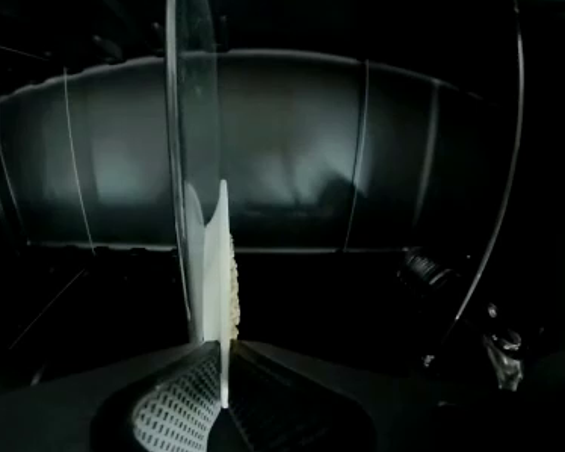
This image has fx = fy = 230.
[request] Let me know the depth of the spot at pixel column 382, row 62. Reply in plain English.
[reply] The camera is separated from the spot at pixel column 382, row 62 by 29.2 cm.
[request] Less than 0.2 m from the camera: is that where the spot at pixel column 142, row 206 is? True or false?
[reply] false
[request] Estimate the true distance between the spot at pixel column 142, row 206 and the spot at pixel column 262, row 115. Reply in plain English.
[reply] The 3D distance between the spot at pixel column 142, row 206 and the spot at pixel column 262, row 115 comes to 22.3 cm.
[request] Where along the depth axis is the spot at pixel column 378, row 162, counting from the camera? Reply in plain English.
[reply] From where the picture was taken, the spot at pixel column 378, row 162 is about 34.4 cm away.
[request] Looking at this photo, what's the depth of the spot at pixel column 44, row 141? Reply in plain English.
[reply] The distance between the lens and the spot at pixel column 44, row 141 is 23.4 cm.
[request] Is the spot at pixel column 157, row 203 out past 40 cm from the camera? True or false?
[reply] false
